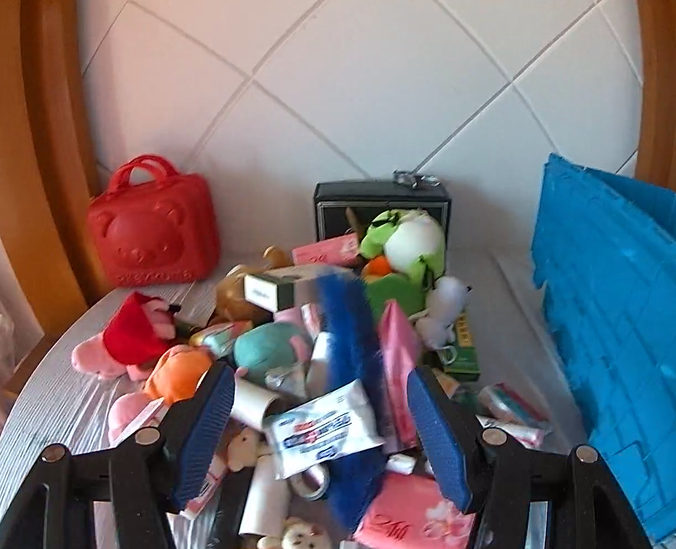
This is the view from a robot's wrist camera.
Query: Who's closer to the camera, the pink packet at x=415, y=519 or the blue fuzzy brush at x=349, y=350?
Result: The pink packet.
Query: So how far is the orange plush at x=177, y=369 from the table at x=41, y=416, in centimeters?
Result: About 31 cm.
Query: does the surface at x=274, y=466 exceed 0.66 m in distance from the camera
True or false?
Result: False.
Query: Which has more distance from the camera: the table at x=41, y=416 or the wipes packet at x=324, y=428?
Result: The table.
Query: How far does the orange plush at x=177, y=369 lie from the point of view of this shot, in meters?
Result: About 0.37 m.
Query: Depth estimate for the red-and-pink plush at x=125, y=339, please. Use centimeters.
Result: About 41 cm.
